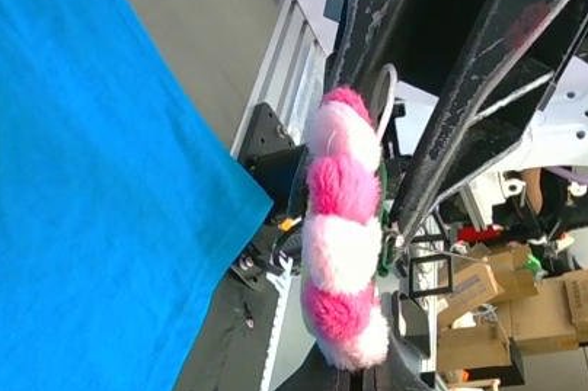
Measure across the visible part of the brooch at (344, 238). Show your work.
Real size ≈ 5.5 cm
Endpoints: (343, 87), (345, 368)
Apparent size = √((345 - 343)² + (368 - 87)²) = 281 px
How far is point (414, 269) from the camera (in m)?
0.912
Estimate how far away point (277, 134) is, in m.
0.588
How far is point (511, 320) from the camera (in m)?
4.013
